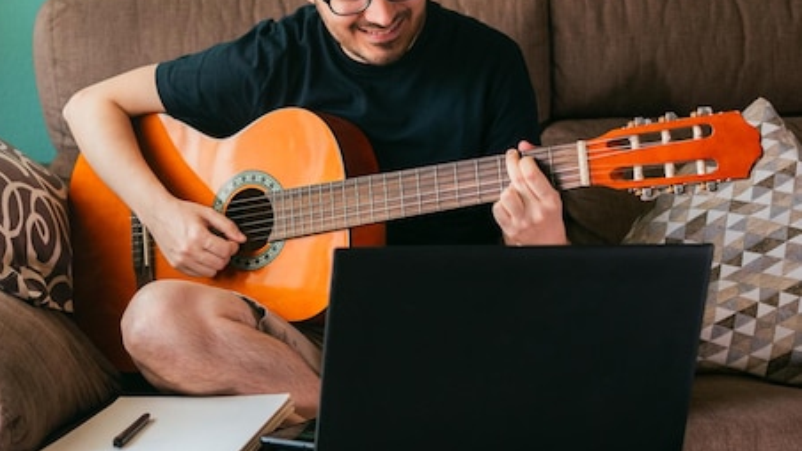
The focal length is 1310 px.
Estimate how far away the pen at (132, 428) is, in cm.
152.8
